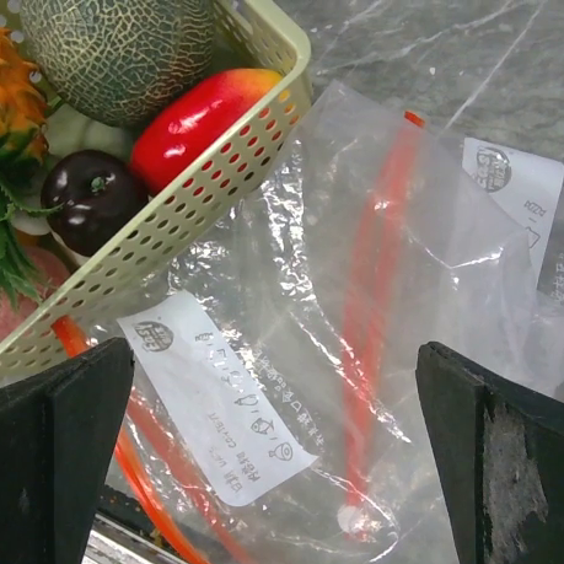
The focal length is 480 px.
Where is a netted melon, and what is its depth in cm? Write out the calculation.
Position in the image: (117, 58)
Edge pixels: (37, 63), (209, 63)
Span in pixels = 209 − 37 = 172 px
Actual span ≈ 10.1 cm
Depth = focal length × actual span ÷ span in pixels = 480 × 10.1 ÷ 172 = 28.2 cm
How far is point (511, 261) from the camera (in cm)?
26.6
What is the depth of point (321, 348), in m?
0.296
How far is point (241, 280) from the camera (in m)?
0.314
